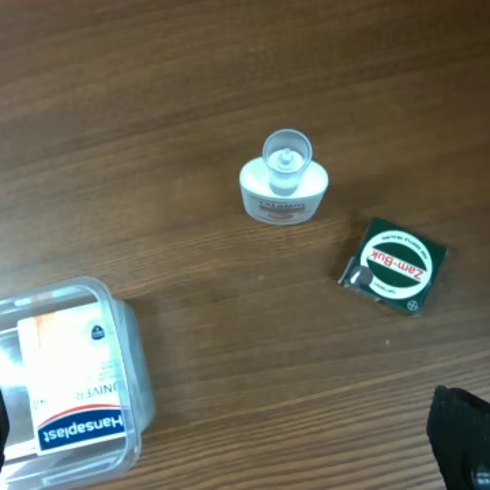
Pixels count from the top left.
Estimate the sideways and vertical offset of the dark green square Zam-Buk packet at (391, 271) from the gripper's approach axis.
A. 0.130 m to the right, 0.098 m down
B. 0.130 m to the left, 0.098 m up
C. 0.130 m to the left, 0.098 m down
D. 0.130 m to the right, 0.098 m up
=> A.
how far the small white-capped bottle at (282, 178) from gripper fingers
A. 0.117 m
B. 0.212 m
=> B.
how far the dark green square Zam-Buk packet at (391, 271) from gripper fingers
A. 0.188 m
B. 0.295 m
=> B.
